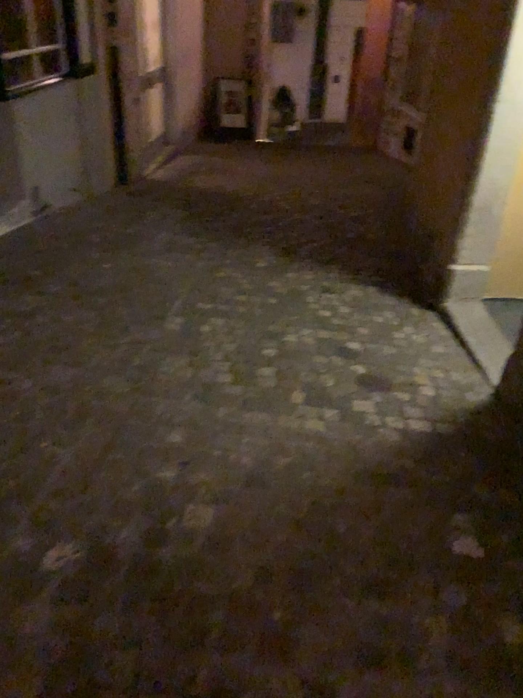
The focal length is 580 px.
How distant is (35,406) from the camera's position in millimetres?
2244

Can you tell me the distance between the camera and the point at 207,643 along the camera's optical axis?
1.38 m

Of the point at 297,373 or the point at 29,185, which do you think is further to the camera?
the point at 29,185

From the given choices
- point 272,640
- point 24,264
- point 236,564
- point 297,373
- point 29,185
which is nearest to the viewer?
point 272,640

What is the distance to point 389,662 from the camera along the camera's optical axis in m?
1.37

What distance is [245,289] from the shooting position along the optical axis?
3.70 meters

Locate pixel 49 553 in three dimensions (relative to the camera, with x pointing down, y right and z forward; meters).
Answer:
(0.56, -0.56, 1.52)

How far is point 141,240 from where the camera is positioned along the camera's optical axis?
4.48 meters

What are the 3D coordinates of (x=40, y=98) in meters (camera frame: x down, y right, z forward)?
(-1.85, -1.67, 4.41)

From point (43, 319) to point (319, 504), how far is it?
1.82 metres

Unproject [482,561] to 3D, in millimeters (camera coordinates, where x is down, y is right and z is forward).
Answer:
(630, 635, 1658)

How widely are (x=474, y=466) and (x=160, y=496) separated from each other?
112 cm

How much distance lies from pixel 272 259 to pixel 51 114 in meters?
2.08

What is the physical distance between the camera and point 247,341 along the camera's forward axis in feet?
9.81

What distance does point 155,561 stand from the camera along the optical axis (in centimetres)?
158

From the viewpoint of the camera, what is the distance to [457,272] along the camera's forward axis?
11.1 ft

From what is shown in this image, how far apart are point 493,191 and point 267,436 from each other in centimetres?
202

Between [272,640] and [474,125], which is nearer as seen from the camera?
[272,640]

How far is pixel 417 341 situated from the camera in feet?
10.5

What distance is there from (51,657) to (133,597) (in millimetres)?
231

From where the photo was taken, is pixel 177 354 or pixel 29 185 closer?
pixel 177 354

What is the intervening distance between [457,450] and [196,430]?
3.33ft

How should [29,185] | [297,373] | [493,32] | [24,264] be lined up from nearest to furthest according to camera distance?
[297,373]
[493,32]
[24,264]
[29,185]
